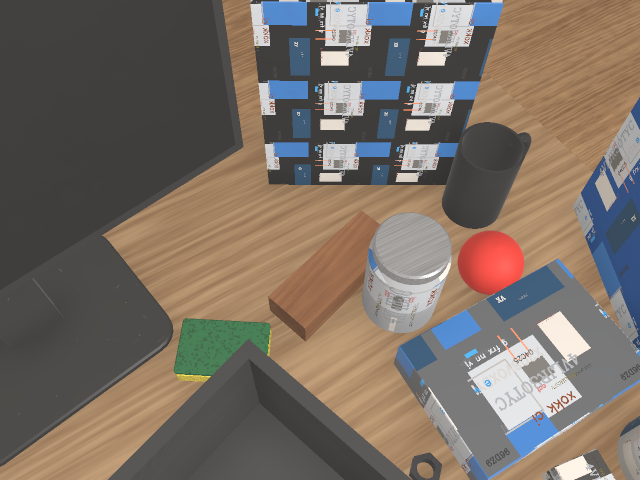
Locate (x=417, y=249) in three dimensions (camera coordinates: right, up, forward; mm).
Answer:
(87, -8, 556)

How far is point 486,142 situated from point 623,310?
0.22 meters

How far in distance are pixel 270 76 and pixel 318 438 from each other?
332mm

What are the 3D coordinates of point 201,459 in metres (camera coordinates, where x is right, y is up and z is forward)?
(-0.106, -0.196, 0.558)

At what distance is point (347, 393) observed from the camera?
607 mm

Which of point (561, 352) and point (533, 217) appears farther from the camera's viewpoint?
point (533, 217)

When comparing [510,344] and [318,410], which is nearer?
[318,410]

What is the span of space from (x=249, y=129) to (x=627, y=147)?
42.9 cm

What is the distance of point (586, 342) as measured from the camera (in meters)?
0.59

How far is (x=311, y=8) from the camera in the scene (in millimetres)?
528

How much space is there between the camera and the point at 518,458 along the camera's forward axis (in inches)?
20.91

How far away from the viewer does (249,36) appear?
1.91 m

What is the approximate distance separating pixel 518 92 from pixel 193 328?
4.776ft

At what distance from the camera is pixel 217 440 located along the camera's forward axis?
1.845ft

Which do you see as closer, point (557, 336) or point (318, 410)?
point (318, 410)

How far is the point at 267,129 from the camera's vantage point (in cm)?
65.6

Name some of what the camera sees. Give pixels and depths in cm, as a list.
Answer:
- sponge (214, 345): 60.6 cm
- nut (428, 460): 56.5 cm

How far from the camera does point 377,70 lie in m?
0.59
